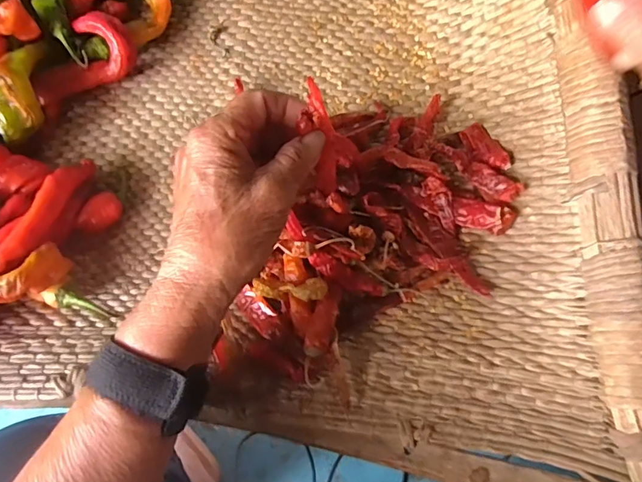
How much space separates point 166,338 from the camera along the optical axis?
8.39 inches

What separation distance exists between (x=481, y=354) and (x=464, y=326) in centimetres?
2.3

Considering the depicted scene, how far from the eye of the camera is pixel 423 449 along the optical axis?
309mm

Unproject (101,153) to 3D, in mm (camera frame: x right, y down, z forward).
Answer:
(-189, -75, 407)

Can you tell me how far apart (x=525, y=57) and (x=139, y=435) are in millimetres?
402

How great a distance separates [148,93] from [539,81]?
0.338 meters

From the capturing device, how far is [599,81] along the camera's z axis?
13.56 inches

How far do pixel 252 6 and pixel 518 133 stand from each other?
0.285m

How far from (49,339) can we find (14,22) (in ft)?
0.832

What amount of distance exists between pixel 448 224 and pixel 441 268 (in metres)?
0.043

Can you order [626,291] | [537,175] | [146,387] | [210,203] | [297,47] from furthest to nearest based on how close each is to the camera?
[297,47] → [537,175] → [626,291] → [210,203] → [146,387]

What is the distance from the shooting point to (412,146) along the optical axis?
40.3 centimetres

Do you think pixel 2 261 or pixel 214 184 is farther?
pixel 2 261

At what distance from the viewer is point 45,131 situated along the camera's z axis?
0.408 metres

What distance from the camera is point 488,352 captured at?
340mm

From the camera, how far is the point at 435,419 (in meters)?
0.316

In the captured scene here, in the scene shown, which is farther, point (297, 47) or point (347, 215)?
point (297, 47)

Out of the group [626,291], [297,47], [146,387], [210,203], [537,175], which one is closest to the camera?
[146,387]

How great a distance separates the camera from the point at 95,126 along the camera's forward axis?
1.368 feet

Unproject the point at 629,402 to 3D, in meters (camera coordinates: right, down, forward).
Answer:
(0.193, 0.101, 0.296)

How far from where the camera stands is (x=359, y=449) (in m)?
0.311

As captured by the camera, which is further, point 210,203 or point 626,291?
point 626,291

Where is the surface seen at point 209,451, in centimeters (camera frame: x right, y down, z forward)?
(-15.1, 28.5, 63.2)
